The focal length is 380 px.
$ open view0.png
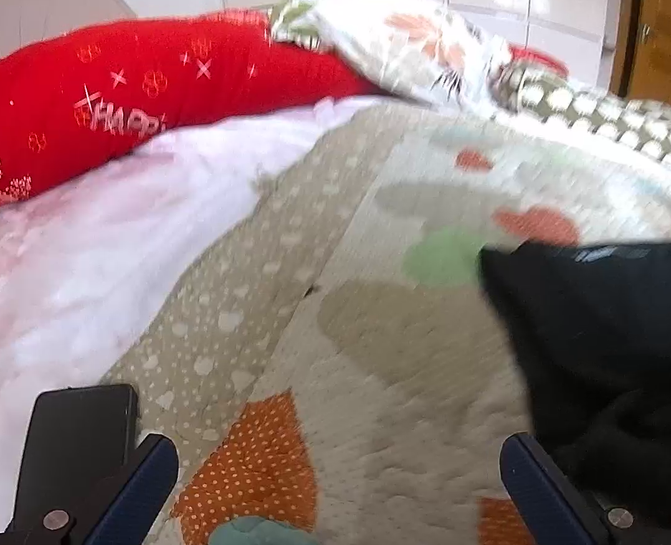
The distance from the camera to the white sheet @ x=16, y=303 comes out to 28.0 cm.
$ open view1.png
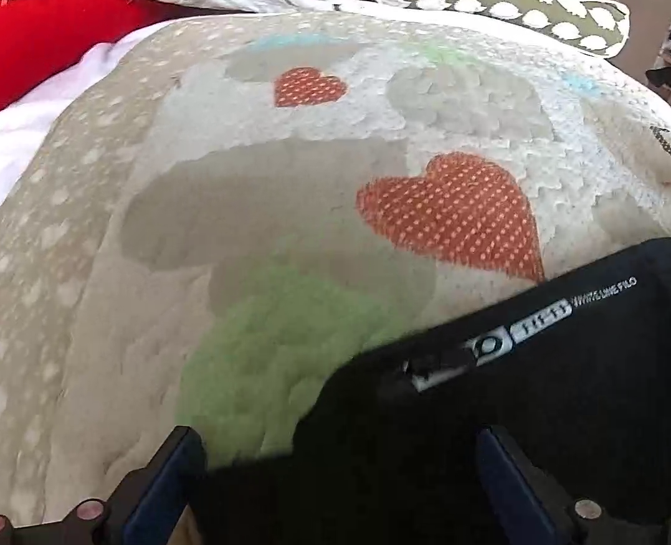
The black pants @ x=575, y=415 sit 11.1 cm from the camera.
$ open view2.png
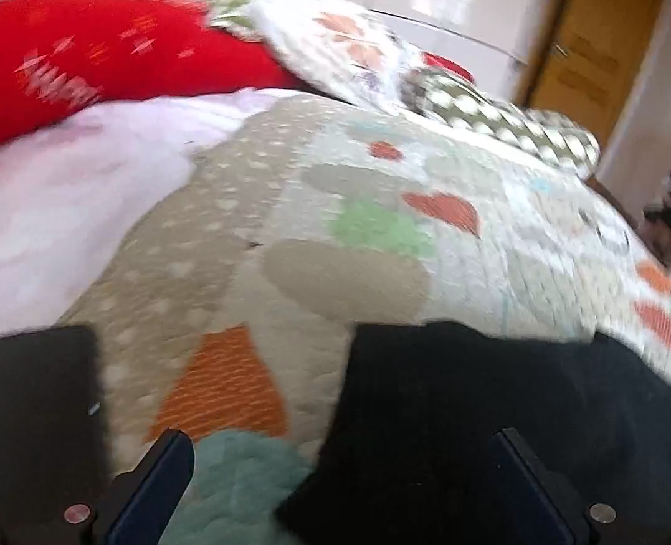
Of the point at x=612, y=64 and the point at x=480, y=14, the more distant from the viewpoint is the point at x=612, y=64.
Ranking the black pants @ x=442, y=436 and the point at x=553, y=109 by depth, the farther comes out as the point at x=553, y=109.
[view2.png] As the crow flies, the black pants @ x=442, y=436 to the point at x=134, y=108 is 57.8 cm.
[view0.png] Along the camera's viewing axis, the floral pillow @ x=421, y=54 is 55.4 cm out.
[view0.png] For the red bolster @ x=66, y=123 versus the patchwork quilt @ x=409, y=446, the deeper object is the red bolster.
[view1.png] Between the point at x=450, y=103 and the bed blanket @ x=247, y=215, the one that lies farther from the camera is the point at x=450, y=103.
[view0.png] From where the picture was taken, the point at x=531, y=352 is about 20.6 cm away.
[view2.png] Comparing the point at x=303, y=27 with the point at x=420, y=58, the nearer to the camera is the point at x=303, y=27.
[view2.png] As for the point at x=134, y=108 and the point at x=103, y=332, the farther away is the point at x=134, y=108.
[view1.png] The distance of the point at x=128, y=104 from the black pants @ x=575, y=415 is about 30.7 cm.
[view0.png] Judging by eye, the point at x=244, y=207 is 35.4 cm from the camera.
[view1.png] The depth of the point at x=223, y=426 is 11.3 cm.
